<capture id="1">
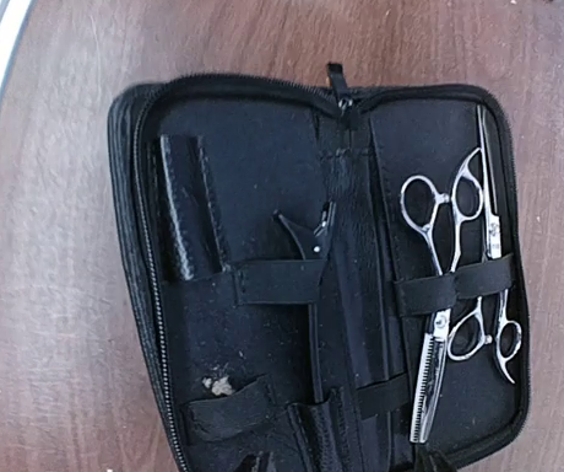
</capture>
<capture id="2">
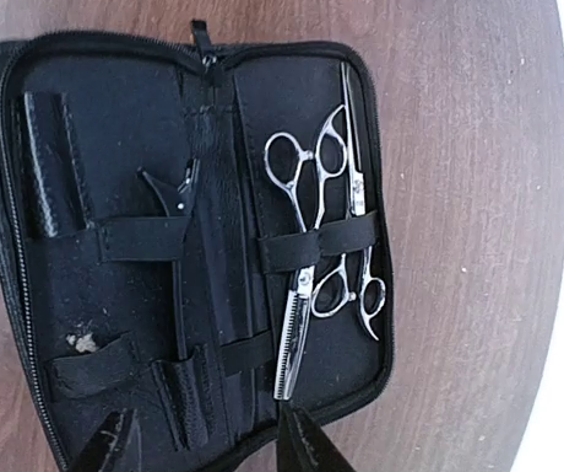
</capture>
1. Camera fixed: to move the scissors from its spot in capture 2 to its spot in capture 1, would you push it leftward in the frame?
no
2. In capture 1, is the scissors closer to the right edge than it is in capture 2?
yes
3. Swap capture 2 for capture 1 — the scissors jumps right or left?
right
